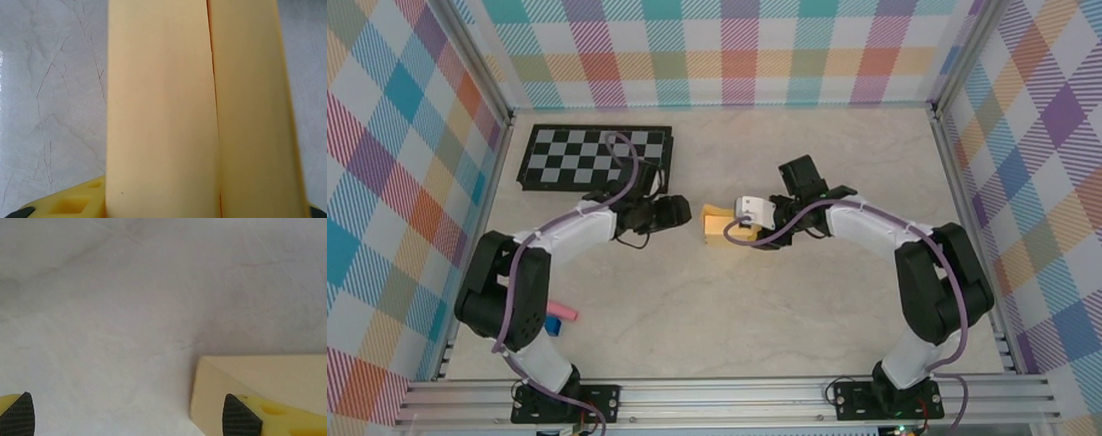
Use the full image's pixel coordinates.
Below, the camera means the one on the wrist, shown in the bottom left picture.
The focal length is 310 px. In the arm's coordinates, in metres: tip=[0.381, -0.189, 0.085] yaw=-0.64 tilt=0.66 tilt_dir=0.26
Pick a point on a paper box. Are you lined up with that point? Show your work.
Paper box: pixel (290, 380)
Going straight down, the gripper lands at: (69, 372)
Offset right in the picture ≈ 0.108 m
Offset up in the picture ≈ -0.008 m
Picture right, in the arm's axes = (cos(yaw), sin(yaw)) = (cos(-0.64), sin(-0.64)) = (0.802, -0.597)
Picture up, in the arm's axes = (-sin(yaw), cos(yaw)) = (0.597, 0.802)
Move = offset right × picture right + offset up × picture up = 0.108 × (0.802, -0.597) + (-0.008) × (0.597, 0.802) = (0.082, -0.071) m
Goal = tip + move = (0.381, -0.189) + (0.082, -0.071) = (0.463, -0.260) m
Length of the move = √(0.082² + (-0.071)²) = 0.108 m
Lined up (within 0.02 m)? 0.108 ≥ 0.02, so no
